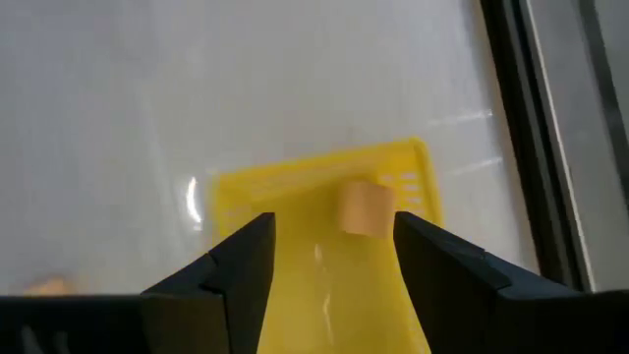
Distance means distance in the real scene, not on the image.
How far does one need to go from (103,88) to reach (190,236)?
4.35 inches

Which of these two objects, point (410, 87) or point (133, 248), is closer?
point (133, 248)

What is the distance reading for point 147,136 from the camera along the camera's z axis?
0.21 meters

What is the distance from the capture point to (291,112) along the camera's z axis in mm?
219

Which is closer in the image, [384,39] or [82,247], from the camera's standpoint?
[82,247]

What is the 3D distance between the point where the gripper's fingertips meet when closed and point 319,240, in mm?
109

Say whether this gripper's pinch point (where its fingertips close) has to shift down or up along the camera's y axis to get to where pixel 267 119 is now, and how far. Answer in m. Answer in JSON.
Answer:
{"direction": "up", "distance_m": 0.056}

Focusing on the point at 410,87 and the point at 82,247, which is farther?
the point at 410,87

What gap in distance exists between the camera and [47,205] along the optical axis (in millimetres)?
196

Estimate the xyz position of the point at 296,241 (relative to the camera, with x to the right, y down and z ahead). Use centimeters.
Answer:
(-1.1, 4.4, 21.2)

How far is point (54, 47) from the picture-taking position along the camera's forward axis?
0.20 metres

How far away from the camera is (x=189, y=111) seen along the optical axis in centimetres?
21.1

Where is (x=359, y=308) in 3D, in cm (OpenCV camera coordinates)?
(3.2, 9.0, 21.5)

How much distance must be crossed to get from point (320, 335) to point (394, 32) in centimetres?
21.7

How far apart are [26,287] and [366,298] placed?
0.21 meters

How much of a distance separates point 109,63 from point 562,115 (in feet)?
1.07

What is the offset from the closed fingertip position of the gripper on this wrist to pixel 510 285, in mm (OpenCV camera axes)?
(27, 3, -49)

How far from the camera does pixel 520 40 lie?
236 mm

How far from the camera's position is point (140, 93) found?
20.7cm

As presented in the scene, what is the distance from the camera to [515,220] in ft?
0.77

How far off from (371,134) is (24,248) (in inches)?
9.14

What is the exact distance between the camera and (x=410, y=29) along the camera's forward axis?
0.766 feet

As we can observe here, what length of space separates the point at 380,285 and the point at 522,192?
0.420 ft

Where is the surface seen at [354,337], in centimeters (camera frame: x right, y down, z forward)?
(2.8, 10.9, 21.3)

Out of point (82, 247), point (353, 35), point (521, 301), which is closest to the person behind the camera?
point (521, 301)

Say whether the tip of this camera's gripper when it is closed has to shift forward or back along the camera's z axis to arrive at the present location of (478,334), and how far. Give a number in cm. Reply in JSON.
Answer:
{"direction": "back", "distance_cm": 4.6}

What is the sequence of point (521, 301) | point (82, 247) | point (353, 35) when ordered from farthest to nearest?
point (353, 35) > point (82, 247) > point (521, 301)
